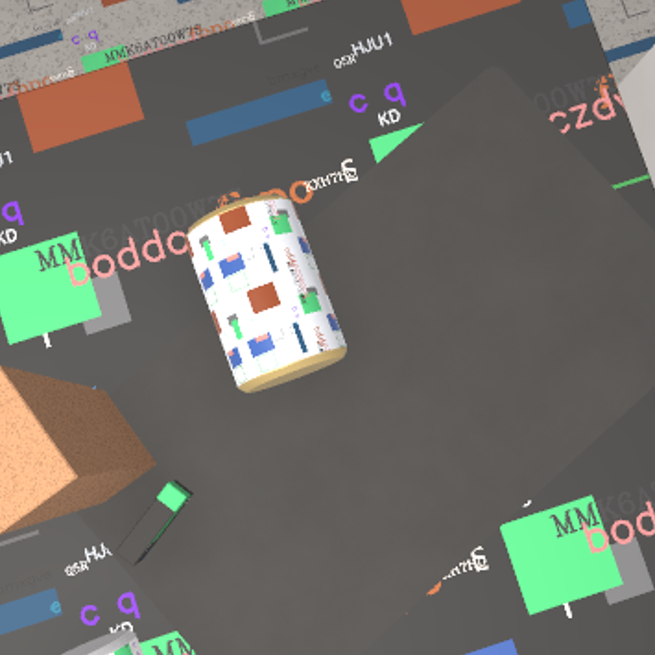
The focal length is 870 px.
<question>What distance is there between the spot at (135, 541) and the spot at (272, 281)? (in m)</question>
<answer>0.185 m</answer>
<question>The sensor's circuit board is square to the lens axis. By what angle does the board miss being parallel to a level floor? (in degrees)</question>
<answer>8°</answer>
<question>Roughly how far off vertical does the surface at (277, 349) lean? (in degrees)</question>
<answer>82°</answer>
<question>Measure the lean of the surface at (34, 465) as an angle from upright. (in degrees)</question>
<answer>90°</answer>
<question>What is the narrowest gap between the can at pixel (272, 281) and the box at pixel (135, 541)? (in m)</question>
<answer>0.074 m</answer>
